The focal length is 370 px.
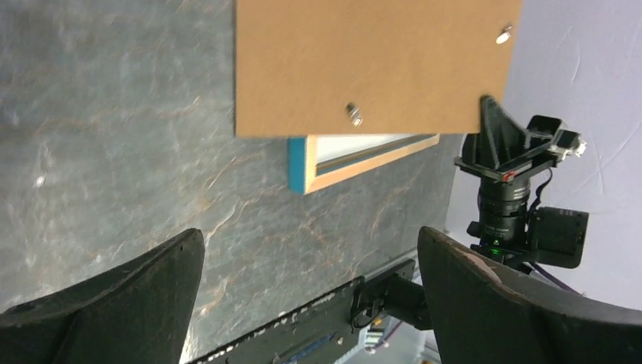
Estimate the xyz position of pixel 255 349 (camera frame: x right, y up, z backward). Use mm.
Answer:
(-65, -167, -362)

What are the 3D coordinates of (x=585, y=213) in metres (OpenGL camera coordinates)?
(0.316, -0.038, -0.443)

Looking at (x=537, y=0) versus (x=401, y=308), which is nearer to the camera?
(x=401, y=308)

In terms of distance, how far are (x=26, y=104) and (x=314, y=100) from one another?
0.195 meters

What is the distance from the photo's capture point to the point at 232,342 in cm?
33.5

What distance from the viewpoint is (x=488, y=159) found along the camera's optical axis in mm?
422

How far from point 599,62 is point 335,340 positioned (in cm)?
65.6

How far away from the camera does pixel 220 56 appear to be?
0.261 meters

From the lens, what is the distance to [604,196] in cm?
66.9

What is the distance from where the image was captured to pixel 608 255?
67.4 cm

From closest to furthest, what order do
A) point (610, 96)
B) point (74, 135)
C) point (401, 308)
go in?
1. point (74, 135)
2. point (401, 308)
3. point (610, 96)

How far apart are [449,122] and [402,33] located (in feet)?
0.352

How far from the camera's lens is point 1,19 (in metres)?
0.164

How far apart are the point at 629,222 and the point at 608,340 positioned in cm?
78.1

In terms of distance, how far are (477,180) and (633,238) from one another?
27.6 centimetres

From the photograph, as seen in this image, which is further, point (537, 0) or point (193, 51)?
point (537, 0)

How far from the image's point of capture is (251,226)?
0.322m

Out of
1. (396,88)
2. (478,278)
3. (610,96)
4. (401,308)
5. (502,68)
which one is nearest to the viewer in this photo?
(478,278)

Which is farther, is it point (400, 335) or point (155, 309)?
point (400, 335)

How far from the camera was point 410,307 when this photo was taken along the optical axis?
543mm

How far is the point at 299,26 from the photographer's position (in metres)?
0.288

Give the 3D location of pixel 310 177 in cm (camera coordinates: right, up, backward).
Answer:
(-1.0, 0.4, -34.4)

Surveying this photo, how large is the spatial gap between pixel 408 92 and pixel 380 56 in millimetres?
47
